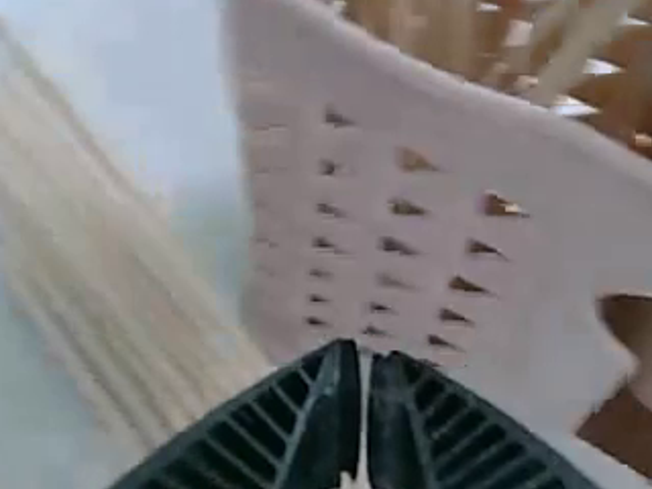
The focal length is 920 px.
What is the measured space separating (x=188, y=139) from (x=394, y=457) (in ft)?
0.676

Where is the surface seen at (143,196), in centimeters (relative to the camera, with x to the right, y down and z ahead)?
(-5.8, -1.5, 30.1)

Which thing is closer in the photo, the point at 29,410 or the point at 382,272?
the point at 382,272

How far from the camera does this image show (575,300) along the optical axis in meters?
0.162

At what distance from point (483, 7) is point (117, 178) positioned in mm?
146

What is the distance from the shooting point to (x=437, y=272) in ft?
0.592

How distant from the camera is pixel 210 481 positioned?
104mm

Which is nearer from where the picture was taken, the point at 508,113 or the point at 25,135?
the point at 508,113

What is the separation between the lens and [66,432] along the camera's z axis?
0.264 meters

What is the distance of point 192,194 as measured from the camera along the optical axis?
0.993 feet

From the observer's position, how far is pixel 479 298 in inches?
7.10

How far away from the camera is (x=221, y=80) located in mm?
326

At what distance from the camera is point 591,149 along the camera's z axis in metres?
0.127

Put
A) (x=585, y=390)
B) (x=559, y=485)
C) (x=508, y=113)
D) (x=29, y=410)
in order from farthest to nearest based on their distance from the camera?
(x=29, y=410), (x=585, y=390), (x=508, y=113), (x=559, y=485)

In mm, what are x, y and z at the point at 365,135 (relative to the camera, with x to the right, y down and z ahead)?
(7, -18, 152)

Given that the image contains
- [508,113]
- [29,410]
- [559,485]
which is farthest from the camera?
[29,410]

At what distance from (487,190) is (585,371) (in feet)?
0.182

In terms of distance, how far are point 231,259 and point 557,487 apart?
7.90 inches

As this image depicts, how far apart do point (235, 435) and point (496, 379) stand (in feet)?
0.359

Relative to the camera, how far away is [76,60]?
325 millimetres

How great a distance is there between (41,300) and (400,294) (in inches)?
5.12

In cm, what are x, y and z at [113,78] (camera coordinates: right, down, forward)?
(-7.3, -5.7, 32.3)

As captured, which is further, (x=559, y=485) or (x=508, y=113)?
(x=508, y=113)
